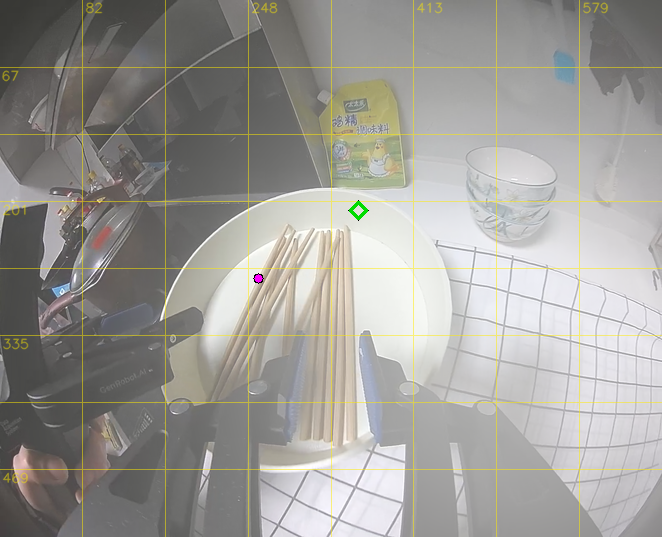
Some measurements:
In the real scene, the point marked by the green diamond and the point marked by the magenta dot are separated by 142 mm, point to point.
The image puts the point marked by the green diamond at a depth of 284 mm.
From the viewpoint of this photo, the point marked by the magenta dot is 295 mm away.
